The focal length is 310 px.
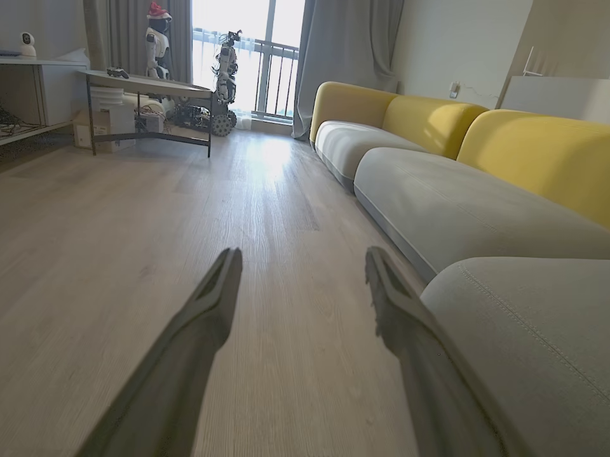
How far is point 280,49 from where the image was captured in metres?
3.64

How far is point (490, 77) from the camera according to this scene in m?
2.04

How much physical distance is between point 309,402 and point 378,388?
0.16 metres

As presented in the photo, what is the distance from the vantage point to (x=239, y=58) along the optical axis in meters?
3.50

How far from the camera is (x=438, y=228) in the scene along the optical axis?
40.00 inches

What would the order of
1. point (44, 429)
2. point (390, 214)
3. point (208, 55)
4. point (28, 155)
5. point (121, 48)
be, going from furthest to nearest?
point (208, 55), point (121, 48), point (28, 155), point (390, 214), point (44, 429)

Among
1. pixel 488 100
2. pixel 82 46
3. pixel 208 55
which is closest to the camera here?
pixel 488 100

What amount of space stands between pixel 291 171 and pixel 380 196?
1007mm

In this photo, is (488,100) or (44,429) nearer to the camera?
(44,429)

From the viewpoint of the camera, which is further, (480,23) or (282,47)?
(282,47)

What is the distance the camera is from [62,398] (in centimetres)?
57.3

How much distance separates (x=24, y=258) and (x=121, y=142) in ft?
4.63

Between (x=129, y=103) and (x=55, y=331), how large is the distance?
1.81 metres

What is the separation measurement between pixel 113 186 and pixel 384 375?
58.36 inches

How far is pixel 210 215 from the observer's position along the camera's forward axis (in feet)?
4.55

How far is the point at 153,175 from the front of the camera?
69.19 inches

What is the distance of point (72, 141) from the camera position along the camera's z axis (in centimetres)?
210.3

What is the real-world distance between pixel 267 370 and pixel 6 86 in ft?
6.56

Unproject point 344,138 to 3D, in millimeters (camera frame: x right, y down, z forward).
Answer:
(271, -624, 2126)

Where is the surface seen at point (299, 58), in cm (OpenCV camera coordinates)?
(-6.5, -194.3, 349.4)

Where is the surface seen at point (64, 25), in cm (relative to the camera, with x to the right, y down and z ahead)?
(-177.5, -149.8, 220.4)

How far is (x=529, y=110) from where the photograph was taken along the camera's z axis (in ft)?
5.69

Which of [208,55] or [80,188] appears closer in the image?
[80,188]
